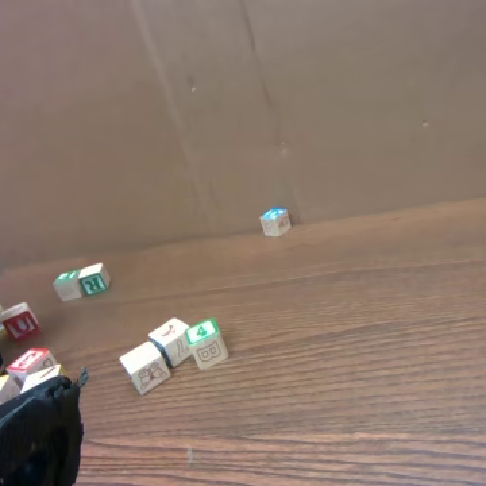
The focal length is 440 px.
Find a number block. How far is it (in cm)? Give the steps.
Pixel: (204, 339)
Edges: (198, 325), (216, 364)
Size in pixels = √((216 - 198)² + (364 - 325)²) = 43 px
Real size ≈ 4.0 cm
Depth = focal length × real size / size in pixels = 440 × 4.0 / 43 = 40.9 cm
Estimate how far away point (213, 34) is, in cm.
55.5
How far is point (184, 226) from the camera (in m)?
0.70
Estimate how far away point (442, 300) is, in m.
0.41
